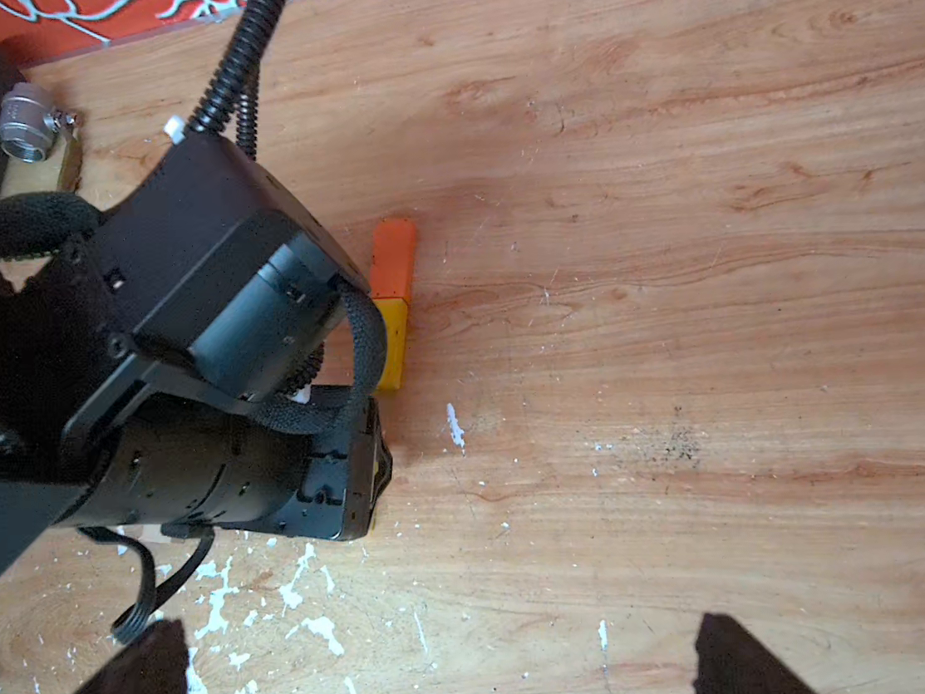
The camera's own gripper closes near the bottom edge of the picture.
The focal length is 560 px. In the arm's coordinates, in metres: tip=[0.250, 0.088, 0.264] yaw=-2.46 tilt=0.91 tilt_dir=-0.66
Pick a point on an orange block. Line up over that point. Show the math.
Orange block: pixel (394, 258)
Spot straight below the gripper: (566, 611)
Offset right in the image ≈ -0.107 m
Offset up in the image ≈ 0.218 m
Image right, in the arm's axes = (cos(yaw), sin(yaw)) = (cos(-2.46), sin(-2.46)) = (-0.777, -0.630)
Image up, in the arm's axes = (-sin(yaw), cos(yaw)) = (0.630, -0.777)
Move = offset right × image right + offset up × image up = -0.107 × (-0.777, -0.630) + 0.218 × (0.630, -0.777) = (0.220, -0.102) m
New position = tip + move = (0.250, 0.088) + (0.220, -0.102) = (0.470, -0.014) m
Distance to move = √(0.220² + (-0.102)²) = 0.242 m
Lined up to begin with (within 0.02 m)? 0.242 ≥ 0.02, so no
